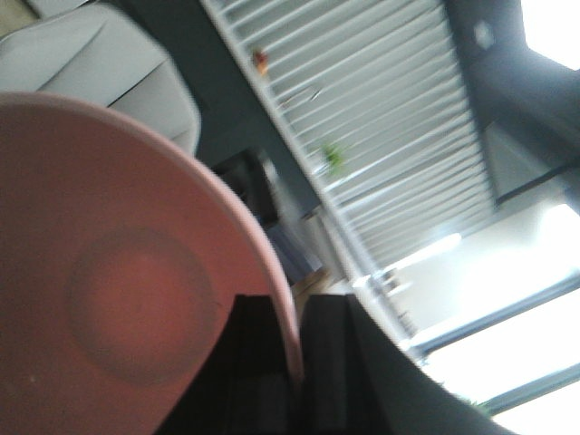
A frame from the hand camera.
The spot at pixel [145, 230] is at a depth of 16 centimeters.
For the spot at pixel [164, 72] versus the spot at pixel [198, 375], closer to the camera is the spot at pixel [198, 375].
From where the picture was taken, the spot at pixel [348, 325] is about 10 centimeters away.
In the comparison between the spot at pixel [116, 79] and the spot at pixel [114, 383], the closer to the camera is the spot at pixel [114, 383].
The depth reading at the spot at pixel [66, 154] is 14 centimeters.
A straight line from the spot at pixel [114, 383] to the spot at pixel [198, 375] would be 10 centimeters long.
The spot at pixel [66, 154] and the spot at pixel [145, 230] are 4 centimeters apart.
